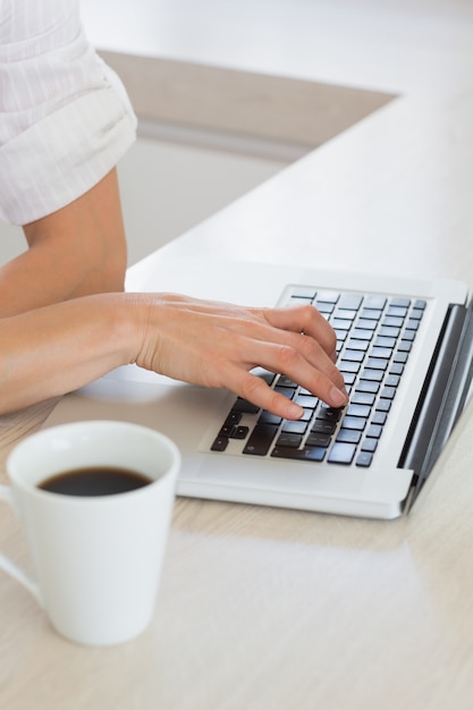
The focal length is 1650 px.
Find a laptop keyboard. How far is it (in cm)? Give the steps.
Pixel: (363, 377)
Edges: (272, 456), (411, 299)
Size in pixels = sqrt((411 - 272)^2 + (456 - 299)^2) = 210 px
Actual size: about 21.0 cm
Depth = focal length * actual size / size in pixels = 1650 * 21.0 / 210 = 165.0 cm
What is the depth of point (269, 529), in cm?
147.9
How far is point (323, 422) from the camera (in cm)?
160.0
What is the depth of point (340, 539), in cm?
146.5
